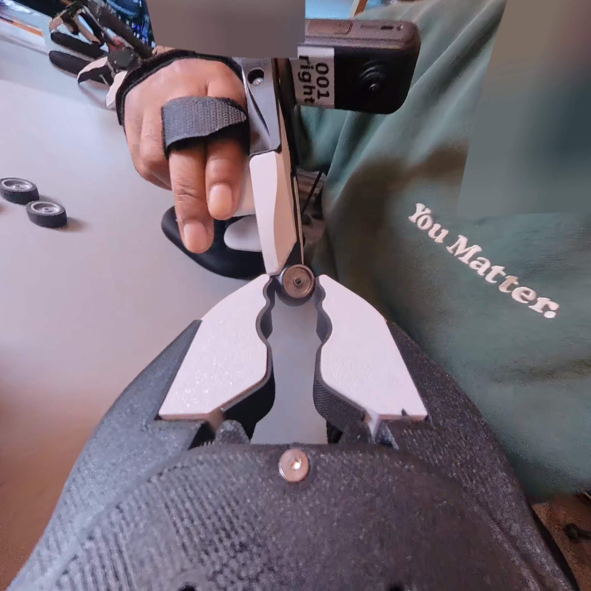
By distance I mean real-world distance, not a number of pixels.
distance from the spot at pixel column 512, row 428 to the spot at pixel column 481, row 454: 18.3 cm
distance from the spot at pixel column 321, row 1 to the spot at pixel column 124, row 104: 459.4 cm
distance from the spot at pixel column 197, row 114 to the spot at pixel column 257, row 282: 8.1 cm
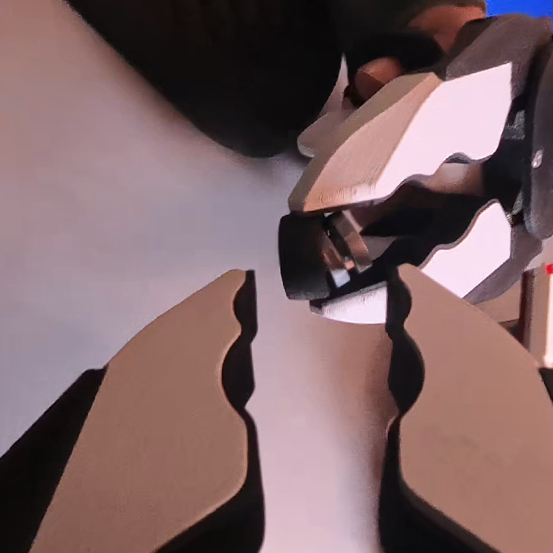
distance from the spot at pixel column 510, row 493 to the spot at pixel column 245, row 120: 19.8 cm
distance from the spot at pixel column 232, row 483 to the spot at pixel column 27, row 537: 2.6 cm
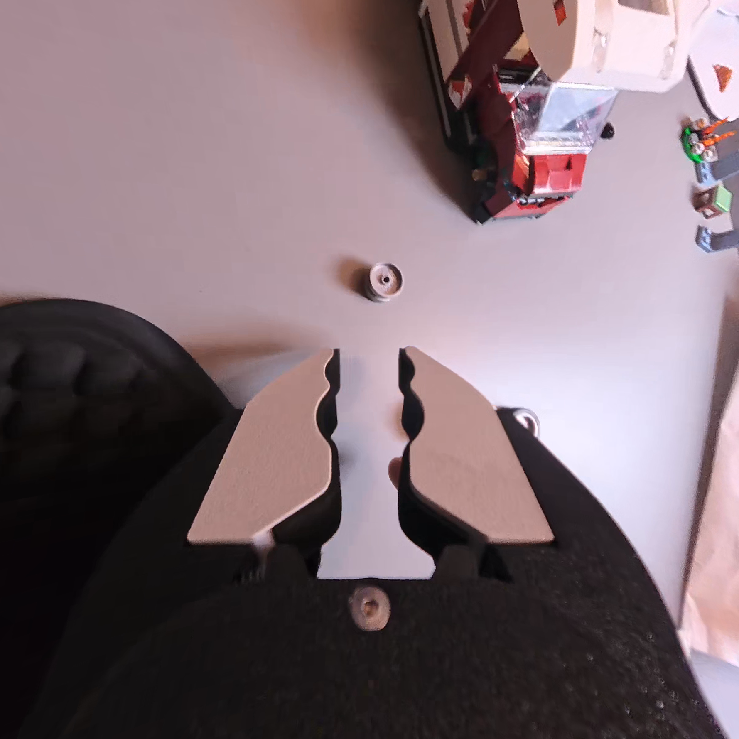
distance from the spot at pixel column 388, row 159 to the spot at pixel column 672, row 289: 23.3 cm
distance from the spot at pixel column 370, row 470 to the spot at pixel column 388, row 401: 3.5 cm
